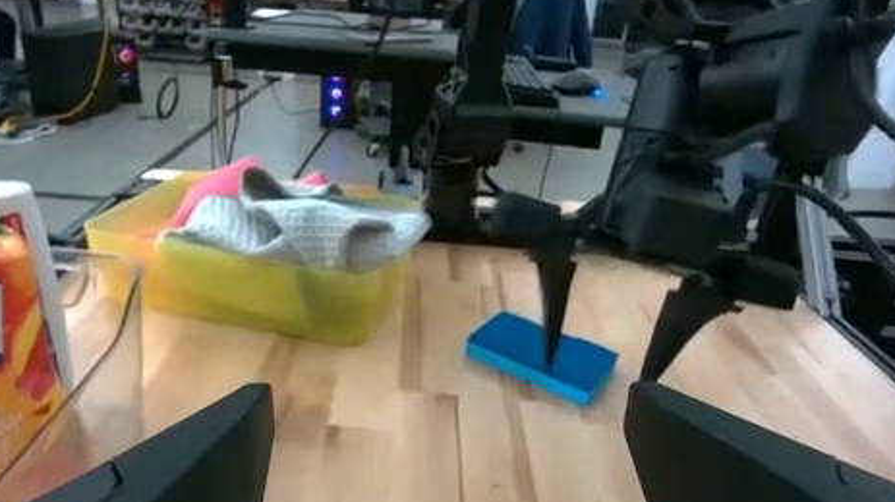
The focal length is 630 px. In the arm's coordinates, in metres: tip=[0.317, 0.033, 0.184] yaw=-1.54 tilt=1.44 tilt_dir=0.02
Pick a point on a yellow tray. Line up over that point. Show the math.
Yellow tray: pixel (281, 277)
Spot straight below the gripper: below the image
Gap right in the image ~ -0.093 m
Gap up in the image ~ 0.344 m
Image right, in the arm's axes = (cos(yaw), sin(yaw)) = (cos(-1.54), sin(-1.54)) = (0.031, -1.000)
Image up, in the arm's axes = (-sin(yaw), cos(yaw)) = (1.000, 0.031)
Move = gap right * image right + gap up * image up = -0.093 * (0.031, -1.000) + 0.344 * (1.000, 0.031) = (0.341, 0.104) m
Target = tip + move = (0.317, 0.033) + (0.341, 0.104) = (0.658, 0.137) m
Length of the move = sqrt(0.341**2 + 0.104**2) = 0.357 m
Lined up before the move (within 0.02 m)? 0.357 >= 0.02, so no
